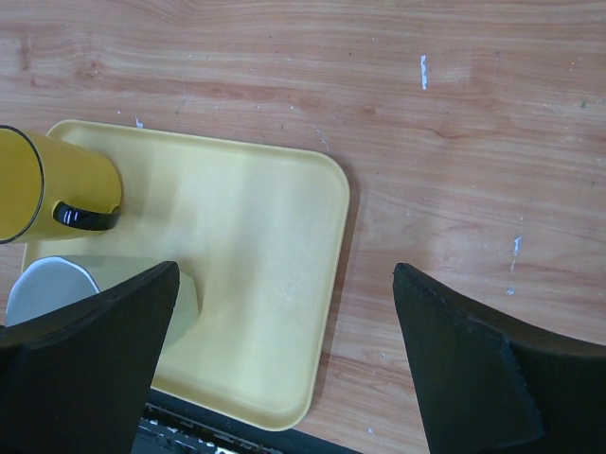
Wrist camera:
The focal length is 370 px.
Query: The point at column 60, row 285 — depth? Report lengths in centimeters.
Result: Approximately 25.1 cm.
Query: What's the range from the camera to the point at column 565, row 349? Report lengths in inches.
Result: That's 2.5 in.
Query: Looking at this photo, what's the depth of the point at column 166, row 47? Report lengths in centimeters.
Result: The point at column 166, row 47 sits about 33.5 cm away.
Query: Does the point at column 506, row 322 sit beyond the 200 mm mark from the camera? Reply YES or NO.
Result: NO
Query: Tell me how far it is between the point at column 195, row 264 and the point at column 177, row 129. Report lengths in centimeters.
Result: Close to 12.3 cm.
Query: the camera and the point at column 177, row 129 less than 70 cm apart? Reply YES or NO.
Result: YES
